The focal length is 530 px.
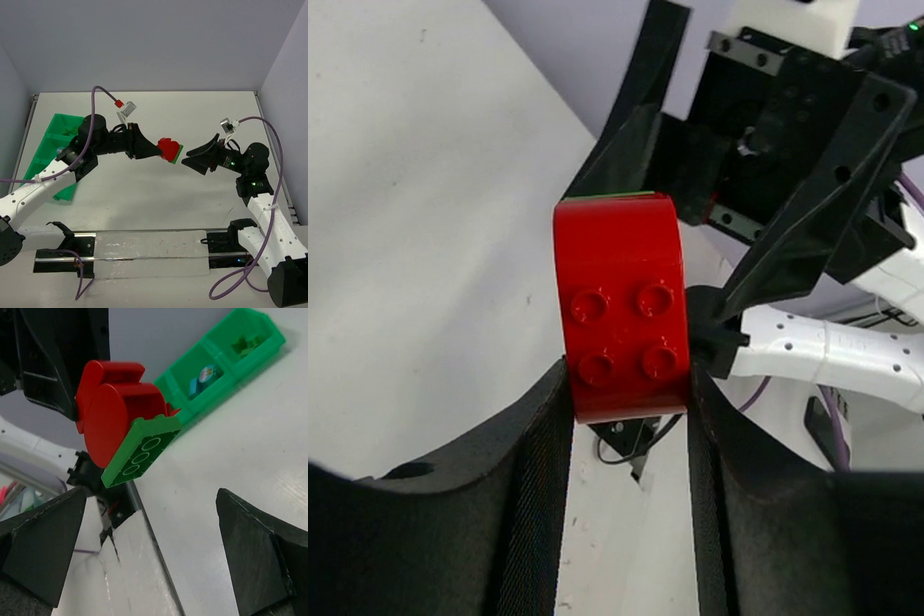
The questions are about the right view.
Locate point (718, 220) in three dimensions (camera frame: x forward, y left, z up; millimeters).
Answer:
(282, -56, 48)

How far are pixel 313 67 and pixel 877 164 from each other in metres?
0.440

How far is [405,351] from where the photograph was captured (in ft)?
1.376

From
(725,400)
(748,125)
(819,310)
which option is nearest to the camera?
(725,400)

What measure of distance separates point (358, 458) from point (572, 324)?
30.9 cm

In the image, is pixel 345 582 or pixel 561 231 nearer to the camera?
pixel 345 582

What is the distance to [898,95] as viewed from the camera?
0.206 metres

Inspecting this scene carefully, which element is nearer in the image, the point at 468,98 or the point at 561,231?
the point at 561,231

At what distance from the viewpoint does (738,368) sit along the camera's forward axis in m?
0.490

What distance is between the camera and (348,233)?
1.367ft

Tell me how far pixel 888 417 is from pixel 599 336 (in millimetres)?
1112

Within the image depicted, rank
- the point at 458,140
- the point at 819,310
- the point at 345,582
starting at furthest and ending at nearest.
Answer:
the point at 819,310, the point at 458,140, the point at 345,582

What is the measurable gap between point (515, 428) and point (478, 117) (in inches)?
20.55

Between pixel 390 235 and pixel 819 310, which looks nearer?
pixel 390 235

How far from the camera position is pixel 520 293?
1.702 feet

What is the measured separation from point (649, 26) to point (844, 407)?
95.9 centimetres

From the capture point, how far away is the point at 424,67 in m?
0.520

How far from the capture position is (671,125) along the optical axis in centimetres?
27.3

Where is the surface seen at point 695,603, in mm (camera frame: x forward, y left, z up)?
(572, -87, -326)

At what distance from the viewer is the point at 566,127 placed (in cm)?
65.4

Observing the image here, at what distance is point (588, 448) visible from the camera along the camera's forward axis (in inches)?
20.24

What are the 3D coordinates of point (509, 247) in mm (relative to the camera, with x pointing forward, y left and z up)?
(527, 104, 59)

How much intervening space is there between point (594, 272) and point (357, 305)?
0.334m
